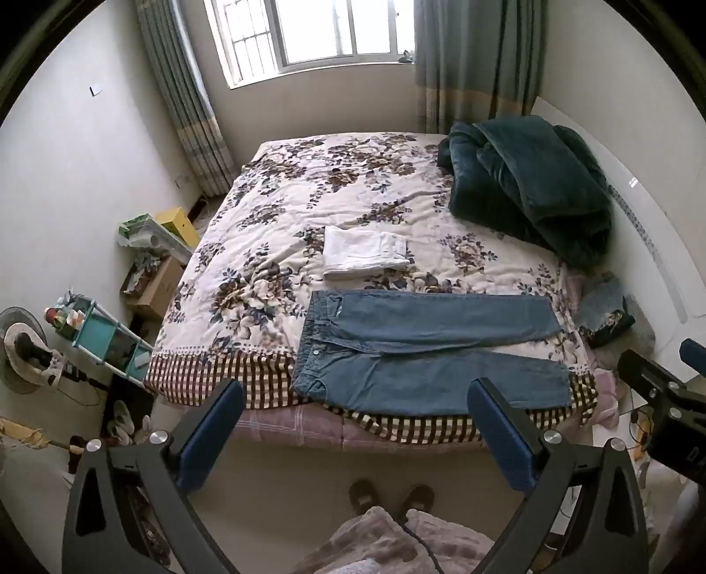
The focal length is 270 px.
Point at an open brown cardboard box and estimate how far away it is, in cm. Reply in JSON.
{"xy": [155, 283], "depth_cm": 140.7}
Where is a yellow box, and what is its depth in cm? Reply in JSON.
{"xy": [179, 225], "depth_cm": 160.6}
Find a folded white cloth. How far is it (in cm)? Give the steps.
Pixel: (364, 254)
Edge pixels: (323, 253), (406, 251)
Size in pixels = √((406 − 323)² + (253 − 251)²) = 83 px
True size ≈ 29.5 cm
Depth = focal length × true size ÷ size in pixels = 270 × 29.5 ÷ 83 = 96.0 cm
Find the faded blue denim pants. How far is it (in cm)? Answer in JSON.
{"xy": [419, 349], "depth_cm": 74.2}
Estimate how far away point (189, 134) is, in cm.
161.1
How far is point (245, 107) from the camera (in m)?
1.619
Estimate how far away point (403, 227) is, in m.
1.061
